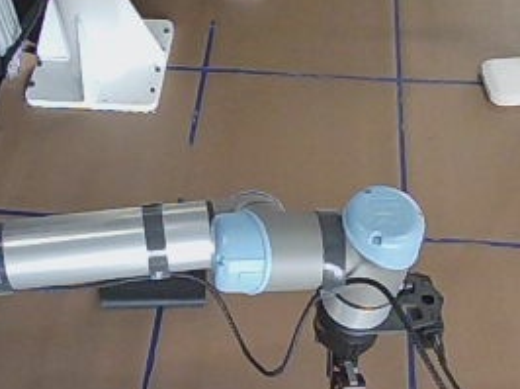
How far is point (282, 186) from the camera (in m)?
1.304
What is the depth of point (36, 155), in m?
1.346
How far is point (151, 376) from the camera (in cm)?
109.1
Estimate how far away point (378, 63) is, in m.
1.500
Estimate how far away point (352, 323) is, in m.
0.744
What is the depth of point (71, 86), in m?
1.430
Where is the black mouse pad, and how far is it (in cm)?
(149, 292), 115.1 cm
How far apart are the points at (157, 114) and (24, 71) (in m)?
0.299
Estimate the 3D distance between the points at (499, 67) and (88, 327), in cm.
94.7
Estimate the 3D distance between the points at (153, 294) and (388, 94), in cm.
63.9
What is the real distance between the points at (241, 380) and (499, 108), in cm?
76.1
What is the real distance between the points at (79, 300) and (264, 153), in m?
0.437
